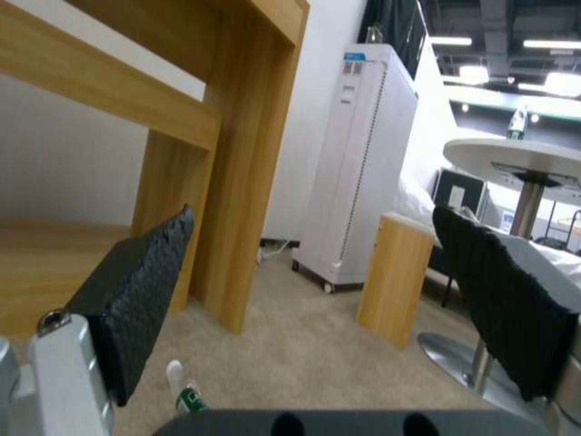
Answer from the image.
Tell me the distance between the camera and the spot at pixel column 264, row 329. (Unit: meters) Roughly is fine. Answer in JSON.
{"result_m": 1.00}

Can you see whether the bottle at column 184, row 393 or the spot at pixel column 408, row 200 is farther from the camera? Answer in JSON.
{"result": "spot at pixel column 408, row 200"}

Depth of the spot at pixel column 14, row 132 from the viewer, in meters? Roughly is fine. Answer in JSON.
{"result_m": 0.88}

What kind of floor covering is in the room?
Beige carpet

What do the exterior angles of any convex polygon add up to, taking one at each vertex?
They always add up to 360 degrees.

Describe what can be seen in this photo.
A gripper with two dark finger pads is held low over the floor of an indoor space, with a wooden furniture unit on the left. A tall pale cabinet on wheels stands near the wall, and a round pedestal table is on the right. A bottle lies on the floor near the left finger, and bright lights hang from the ceiling in the background.

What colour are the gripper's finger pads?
Black

